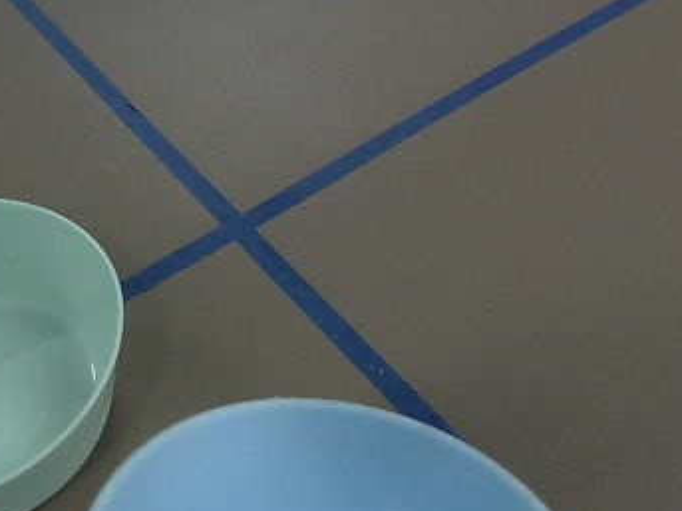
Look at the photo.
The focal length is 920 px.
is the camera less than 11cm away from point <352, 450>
No.

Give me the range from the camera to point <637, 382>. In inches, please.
13.3

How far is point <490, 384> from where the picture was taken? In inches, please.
13.2

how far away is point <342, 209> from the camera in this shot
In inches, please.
15.3

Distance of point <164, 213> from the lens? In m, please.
0.384

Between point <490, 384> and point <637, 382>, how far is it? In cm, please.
5.1

